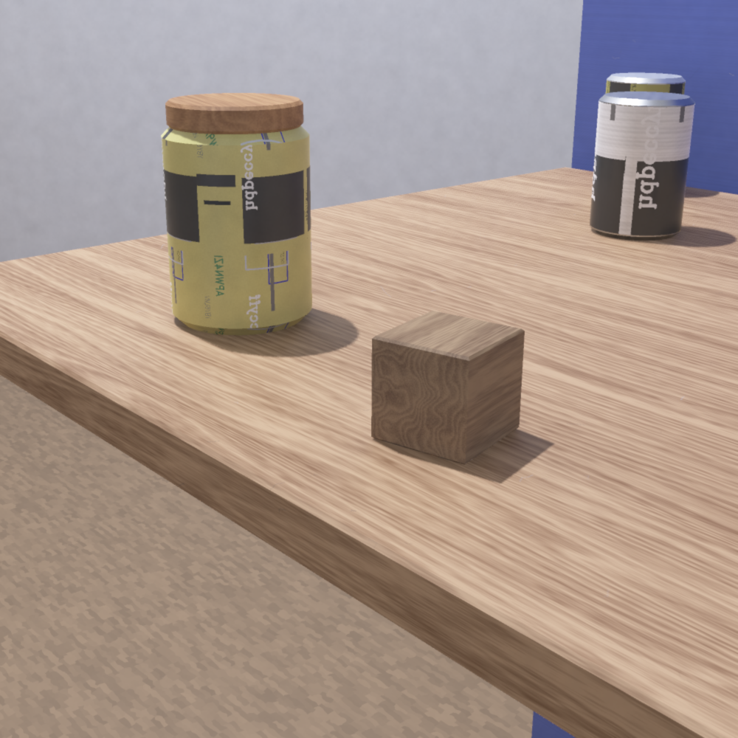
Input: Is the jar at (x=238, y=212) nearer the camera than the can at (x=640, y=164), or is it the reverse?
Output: The jar
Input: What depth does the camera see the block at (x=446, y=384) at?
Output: 44.6 cm
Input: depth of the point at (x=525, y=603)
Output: 35.3 cm
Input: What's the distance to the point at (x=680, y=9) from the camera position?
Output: 106.6 cm
